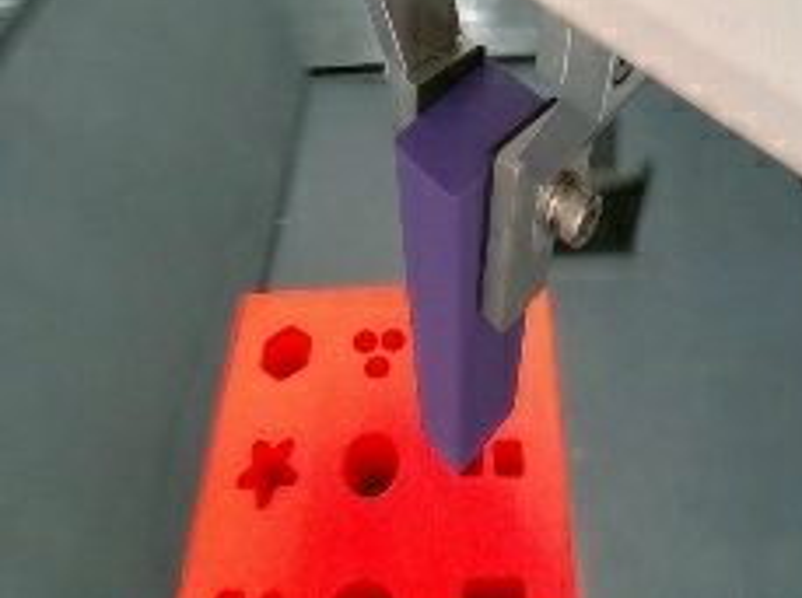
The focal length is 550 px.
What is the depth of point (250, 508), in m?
0.339
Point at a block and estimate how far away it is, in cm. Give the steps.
Pixel: (344, 585)
Endpoints: (196, 516), (567, 520)
Size in the image = sqrt((567 - 196)^2 + (520 - 516)^2) = 371 px
True size: about 22.7 cm
Distance from the camera = focal length * true size / size in the image = 550 * 22.7 / 371 = 33.7 cm
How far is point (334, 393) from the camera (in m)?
0.374
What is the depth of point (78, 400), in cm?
34.2
